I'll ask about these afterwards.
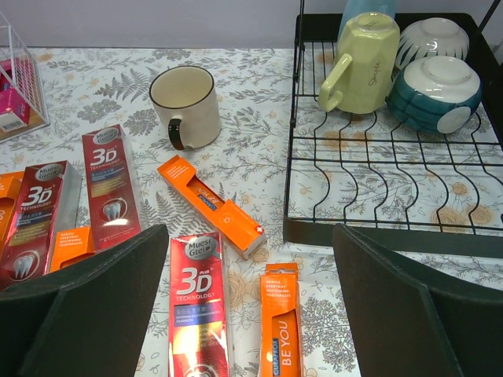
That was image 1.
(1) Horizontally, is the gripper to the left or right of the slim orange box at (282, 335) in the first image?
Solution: Left.
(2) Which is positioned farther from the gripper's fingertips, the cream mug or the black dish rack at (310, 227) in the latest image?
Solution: The cream mug.
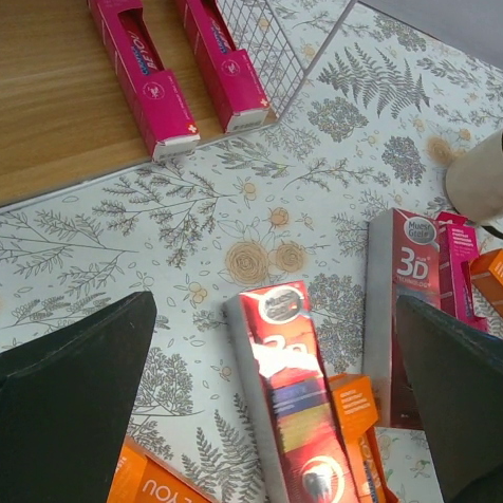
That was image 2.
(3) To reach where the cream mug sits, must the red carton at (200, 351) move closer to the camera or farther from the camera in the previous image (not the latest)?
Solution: Farther.
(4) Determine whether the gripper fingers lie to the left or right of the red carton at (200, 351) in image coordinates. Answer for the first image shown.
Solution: Right.
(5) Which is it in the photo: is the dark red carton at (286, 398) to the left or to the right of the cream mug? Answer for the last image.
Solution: Left.
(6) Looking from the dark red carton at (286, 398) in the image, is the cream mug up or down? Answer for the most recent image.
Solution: Up.
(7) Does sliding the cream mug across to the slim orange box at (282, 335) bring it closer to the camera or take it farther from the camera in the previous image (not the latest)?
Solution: Closer.
